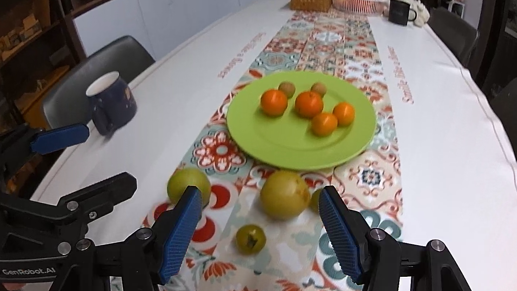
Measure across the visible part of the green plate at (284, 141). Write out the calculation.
Actual size ≈ 21.2 cm
Edges: (226, 120), (376, 120)
Apparent size = 376 − 226 = 150 px
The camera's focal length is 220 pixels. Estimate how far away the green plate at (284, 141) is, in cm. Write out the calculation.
Depth = focal length × actual size / apparent size = 220 × 21.2 / 150 = 31.1 cm
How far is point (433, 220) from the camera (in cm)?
18.6
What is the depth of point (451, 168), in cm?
22.9
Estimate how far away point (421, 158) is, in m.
0.251
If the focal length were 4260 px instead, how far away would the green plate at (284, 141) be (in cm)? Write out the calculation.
Depth = focal length × actual size / apparent size = 4260 × 21.2 / 150 = 602.1 cm
